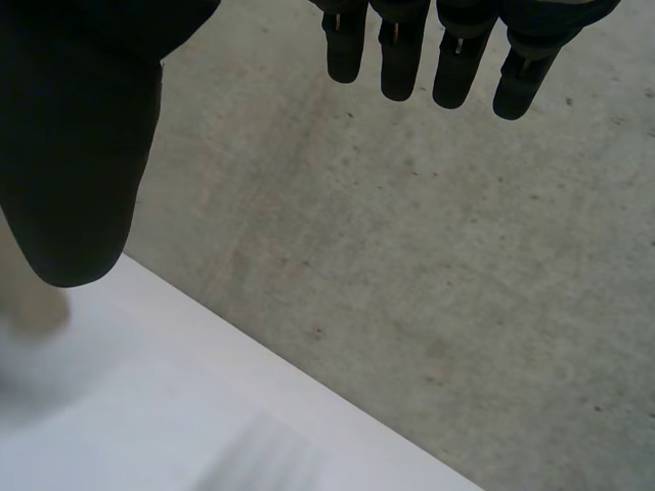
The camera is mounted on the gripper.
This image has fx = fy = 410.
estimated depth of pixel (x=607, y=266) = 60.4 centimeters.
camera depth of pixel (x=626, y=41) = 59.0 centimeters.
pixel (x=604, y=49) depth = 59.7 centimeters.
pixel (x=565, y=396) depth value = 62.1 centimeters.
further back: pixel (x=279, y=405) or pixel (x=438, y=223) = Pixel (x=438, y=223).
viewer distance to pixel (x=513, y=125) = 62.6 centimeters.
